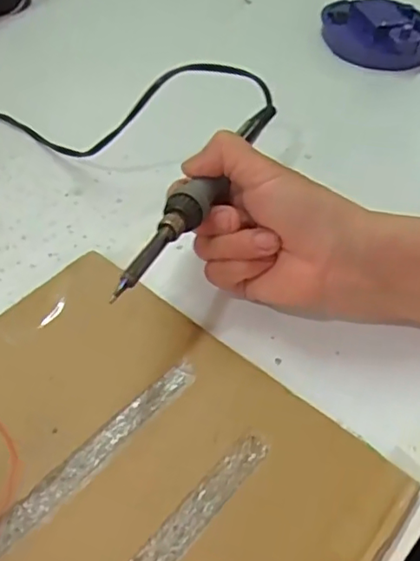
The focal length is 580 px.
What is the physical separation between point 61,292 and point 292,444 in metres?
0.155

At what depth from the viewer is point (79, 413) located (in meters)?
0.291

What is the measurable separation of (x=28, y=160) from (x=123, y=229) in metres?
0.104

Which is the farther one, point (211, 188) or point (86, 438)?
point (211, 188)

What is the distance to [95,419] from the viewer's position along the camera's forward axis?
0.290m

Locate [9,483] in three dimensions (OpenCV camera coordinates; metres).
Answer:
(-0.093, 0.094, 0.263)

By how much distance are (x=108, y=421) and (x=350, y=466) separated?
4.74 inches

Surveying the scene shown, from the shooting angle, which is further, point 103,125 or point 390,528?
point 103,125

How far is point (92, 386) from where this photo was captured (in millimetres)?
303

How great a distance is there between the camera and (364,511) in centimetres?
27.2

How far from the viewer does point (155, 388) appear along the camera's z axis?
30.3 centimetres

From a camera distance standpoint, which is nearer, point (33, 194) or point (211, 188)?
point (211, 188)

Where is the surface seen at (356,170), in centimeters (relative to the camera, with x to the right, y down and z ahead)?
(13.1, -9.8, 53.1)

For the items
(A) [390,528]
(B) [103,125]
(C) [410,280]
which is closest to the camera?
(A) [390,528]

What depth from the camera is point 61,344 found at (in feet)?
1.033

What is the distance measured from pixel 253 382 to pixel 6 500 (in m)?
0.134

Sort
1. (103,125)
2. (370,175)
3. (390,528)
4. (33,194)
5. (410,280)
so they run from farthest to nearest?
(103,125), (370,175), (33,194), (410,280), (390,528)

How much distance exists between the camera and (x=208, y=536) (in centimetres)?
25.6

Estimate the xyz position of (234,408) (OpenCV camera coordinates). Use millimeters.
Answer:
(13, 66, 298)

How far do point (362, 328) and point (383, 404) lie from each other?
0.049 m

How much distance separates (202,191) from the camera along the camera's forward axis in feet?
1.034

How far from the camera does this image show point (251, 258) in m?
0.316

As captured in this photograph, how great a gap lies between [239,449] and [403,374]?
110 mm
